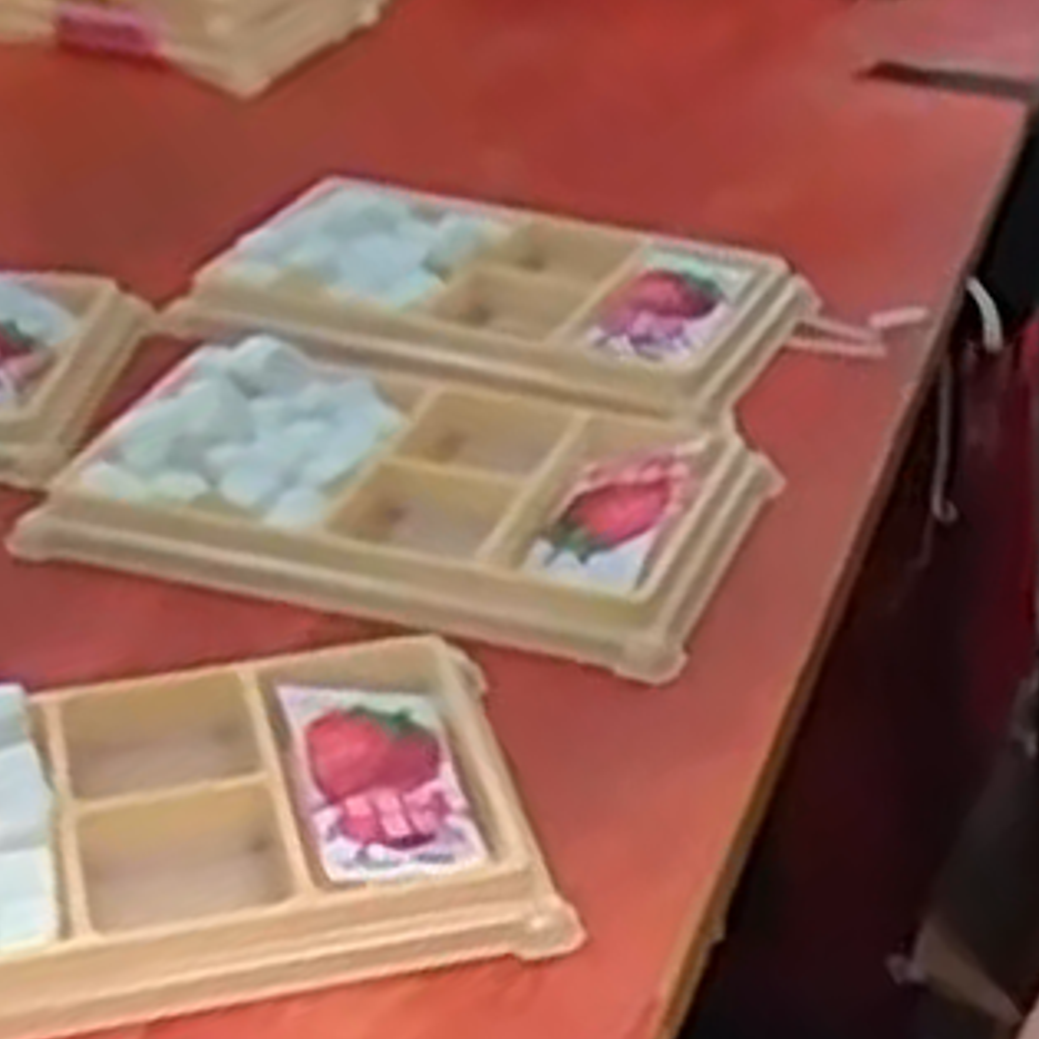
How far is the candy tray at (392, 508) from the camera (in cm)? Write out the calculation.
Edge pixels: (98, 431), (734, 561)
True size ≈ 13.3 cm
Apparent size = √((734 - 98)² + (561 - 431)²) = 649 px
Focal length ≈ 2290 px
Depth = focal length · true size / apparent size = 2290 · 13.3 / 649 = 46.9 cm
